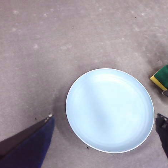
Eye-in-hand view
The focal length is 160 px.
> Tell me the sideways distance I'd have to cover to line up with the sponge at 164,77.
Right by 6.2 inches
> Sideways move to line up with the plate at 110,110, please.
Right by 0.4 inches
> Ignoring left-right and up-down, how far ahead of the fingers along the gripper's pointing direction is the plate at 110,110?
9.3 inches
